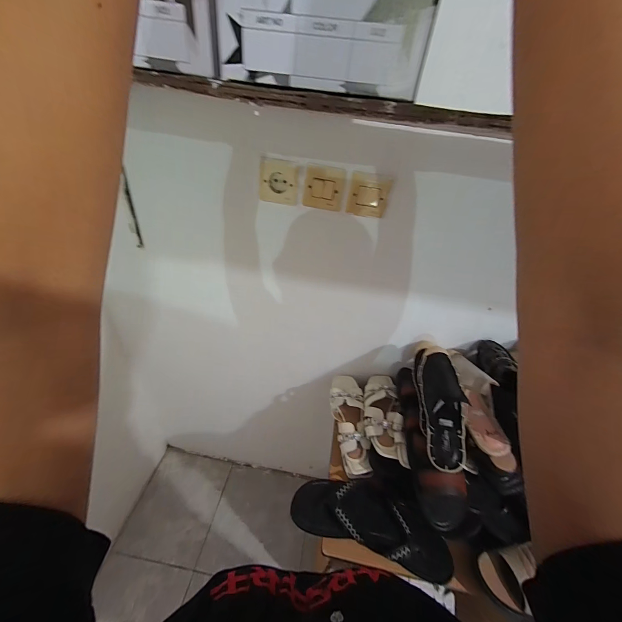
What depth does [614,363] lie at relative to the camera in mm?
119

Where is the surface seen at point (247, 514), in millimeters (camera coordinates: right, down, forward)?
(-275, 882, 1175)

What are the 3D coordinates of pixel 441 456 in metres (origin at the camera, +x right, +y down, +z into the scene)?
(0.255, 0.284, 0.530)

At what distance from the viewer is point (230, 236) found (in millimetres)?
635

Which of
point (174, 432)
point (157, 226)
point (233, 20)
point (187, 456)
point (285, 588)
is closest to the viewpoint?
point (233, 20)

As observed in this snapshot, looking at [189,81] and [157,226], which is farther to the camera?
[157,226]

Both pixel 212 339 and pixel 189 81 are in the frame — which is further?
pixel 212 339

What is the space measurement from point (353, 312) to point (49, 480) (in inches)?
26.61

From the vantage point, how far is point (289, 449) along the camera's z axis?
53.05 inches

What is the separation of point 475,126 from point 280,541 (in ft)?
4.757

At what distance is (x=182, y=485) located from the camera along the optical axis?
1227 millimetres

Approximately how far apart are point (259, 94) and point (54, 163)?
0.150 metres

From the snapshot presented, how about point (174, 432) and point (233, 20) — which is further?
point (174, 432)

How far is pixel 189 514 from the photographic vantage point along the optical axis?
114.1 cm

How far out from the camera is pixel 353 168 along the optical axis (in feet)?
1.657

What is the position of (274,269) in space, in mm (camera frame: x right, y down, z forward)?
(-91, -104, 675)

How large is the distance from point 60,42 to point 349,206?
0.486 meters

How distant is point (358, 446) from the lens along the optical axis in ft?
2.223

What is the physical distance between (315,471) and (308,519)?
75.5 centimetres

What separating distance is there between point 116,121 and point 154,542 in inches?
57.08

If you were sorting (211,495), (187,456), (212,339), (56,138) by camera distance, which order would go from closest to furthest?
(56,138) → (212,339) → (211,495) → (187,456)

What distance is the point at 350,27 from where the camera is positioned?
0.588 ft

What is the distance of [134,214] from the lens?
2.075 feet
